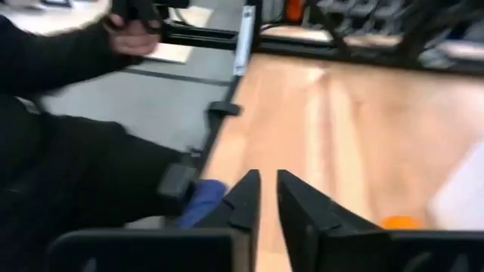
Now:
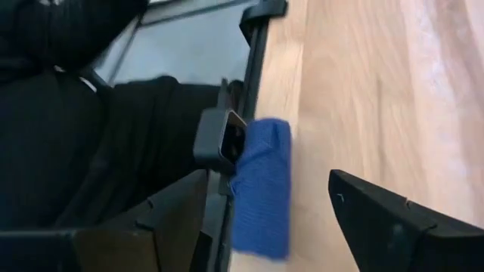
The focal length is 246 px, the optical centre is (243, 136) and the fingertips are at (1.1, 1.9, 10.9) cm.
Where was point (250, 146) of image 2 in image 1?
[201, 196]
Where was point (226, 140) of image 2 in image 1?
[186, 187]
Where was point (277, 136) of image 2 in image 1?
[221, 192]
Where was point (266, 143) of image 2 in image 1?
[213, 196]
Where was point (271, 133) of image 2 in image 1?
[216, 191]
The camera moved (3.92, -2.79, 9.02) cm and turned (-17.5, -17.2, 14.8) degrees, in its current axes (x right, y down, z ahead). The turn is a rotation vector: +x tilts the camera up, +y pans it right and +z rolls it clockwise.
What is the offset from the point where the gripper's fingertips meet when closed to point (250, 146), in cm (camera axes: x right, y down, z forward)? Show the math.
Same point in image 1: (201, 196)
Lens distortion: small
Corrected for the turn = (201, 196) rotated by (17.5, 17.2, -14.8) degrees = (282, 119)
Shift in x = 282 - 250 = 32 px
Pixels from centre = 282 - 243 = 39 px
Depth = (focal length × move right - pixels from centre × move ahead) / shift = (246 × 3.92 - 39 × 9.02) / 32 = (964.32 - 351.78) / 32 = 612.54 / 32 = 19.1 cm
Right of the camera = (x - centre x) × depth / focal length = (250 - 243) × 19.1 / 246 = 0.5 cm
Down from the camera = (y - centre y) × depth / focal length = (146 - 136) × 19.1 / 246 = 0.8 cm
Offset = (right, down, depth) - fingertips = (0.5, 0.8, 19.1) - (1.1, 1.9, 10.9) = (-0.6, -1.1, 8.2) cm
Would the fingertips close on that exact spot? no
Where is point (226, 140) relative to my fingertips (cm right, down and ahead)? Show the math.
Same point in image 1: (186, 187)
Lens distortion: small
Corrected for the turn = (186, 187) rotated by (17.5, 17.2, -14.8) degrees = (266, 114)
Shift in x = 266 - 226 = 40 px
Pixels from centre = 266 - 243 = 23 px
Depth = (focal length × move right - pixels from centre × move ahead) / shift = (246 × 3.92 - 23 × 9.02) / 40 = (964.32 - 207.46) / 40 = 756.86 / 40 = 18.9 cm
Right of the camera = (x - centre x) × depth / focal length = (226 - 243) × 18.9 / 246 = -1.3 cm
Down from the camera = (y - centre y) × depth / focal length = (140 - 136) × 18.9 / 246 = 0.3 cm
Offset = (right, down, depth) - fingertips = (-1.3, 0.3, 18.9) - (1.1, 1.9, 10.9) = (-2.4, -1.6, 8.0) cm
Would the fingertips close on that exact spot? no
